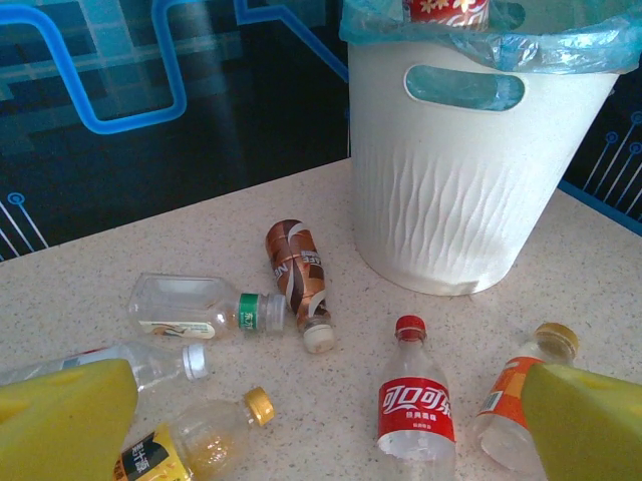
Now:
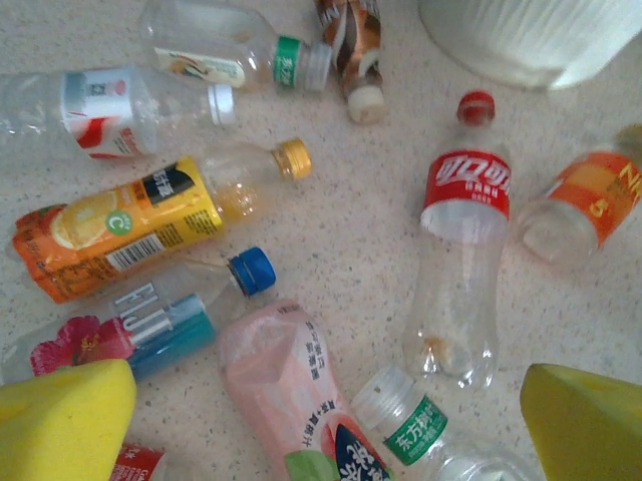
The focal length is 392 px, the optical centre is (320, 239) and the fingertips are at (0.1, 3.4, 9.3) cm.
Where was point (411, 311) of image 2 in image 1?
out of view
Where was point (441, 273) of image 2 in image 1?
out of view
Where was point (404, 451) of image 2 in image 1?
out of view
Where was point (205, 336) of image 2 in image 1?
out of view
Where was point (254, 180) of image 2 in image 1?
[223, 436]
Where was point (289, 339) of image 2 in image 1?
out of view
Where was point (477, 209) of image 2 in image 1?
[422, 435]
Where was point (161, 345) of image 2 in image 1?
out of view
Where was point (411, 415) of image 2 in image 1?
out of view
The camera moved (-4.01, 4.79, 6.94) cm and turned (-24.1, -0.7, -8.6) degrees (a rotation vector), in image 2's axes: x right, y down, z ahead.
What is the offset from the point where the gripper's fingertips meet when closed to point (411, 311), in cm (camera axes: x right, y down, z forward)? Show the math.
Same point in image 1: out of view, so can't triangulate
Estimated depth ~ 28.6 cm
Right of the camera = (x - centre x) * depth / focal length = (411 - 320) * 28.6 / 392 = 6.6 cm
Down from the camera = (y - centre y) * depth / focal length = (311 - 239) * 28.6 / 392 = 5.3 cm
Offset = (right, down, depth) - fingertips = (6.6, 5.3, 28.6) - (0.1, 3.4, 9.3) = (6.5, 1.9, 19.3) cm
Is that point where the fingertips would close? no
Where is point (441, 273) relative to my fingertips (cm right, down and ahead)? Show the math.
Same point in image 1: out of view, so can't triangulate
Estimated depth ~ 27.9 cm
Right of the camera = (x - centre x) * depth / focal length = (441 - 320) * 27.9 / 392 = 8.6 cm
Down from the camera = (y - centre y) * depth / focal length = (273 - 239) * 27.9 / 392 = 2.4 cm
Offset = (right, down, depth) - fingertips = (8.6, 2.4, 27.9) - (0.1, 3.4, 9.3) = (8.5, -1.0, 18.6) cm
Is that point where the fingertips would close? no
